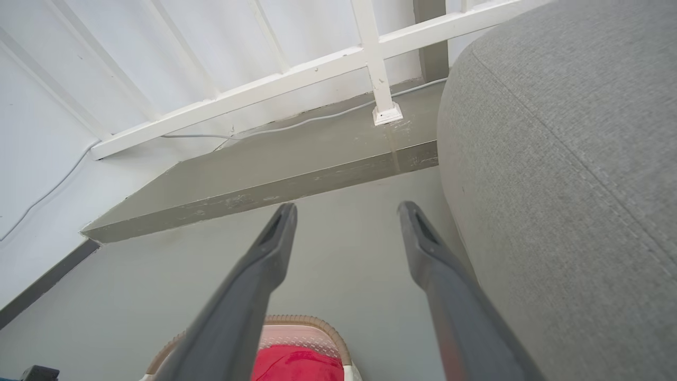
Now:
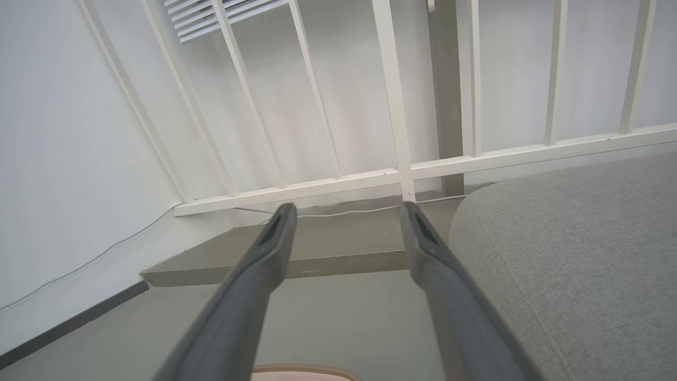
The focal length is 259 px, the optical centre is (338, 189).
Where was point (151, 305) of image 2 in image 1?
[103, 263]
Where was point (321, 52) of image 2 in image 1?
out of view
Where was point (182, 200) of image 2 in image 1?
[96, 137]
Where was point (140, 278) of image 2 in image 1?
[84, 237]
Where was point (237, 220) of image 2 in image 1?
[180, 153]
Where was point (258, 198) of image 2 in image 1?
[188, 117]
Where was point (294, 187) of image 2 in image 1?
[229, 94]
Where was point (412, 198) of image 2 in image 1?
[386, 87]
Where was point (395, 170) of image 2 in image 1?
[359, 48]
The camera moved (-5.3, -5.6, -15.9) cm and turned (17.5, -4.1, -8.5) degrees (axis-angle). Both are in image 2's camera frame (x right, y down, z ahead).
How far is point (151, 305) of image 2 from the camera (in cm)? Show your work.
In image 1: (103, 263)
Lens distortion: too large to triangulate
Estimated depth ≈ 90.2 cm
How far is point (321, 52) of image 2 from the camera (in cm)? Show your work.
In image 1: out of view, so can't triangulate
Estimated depth ≈ 89.8 cm
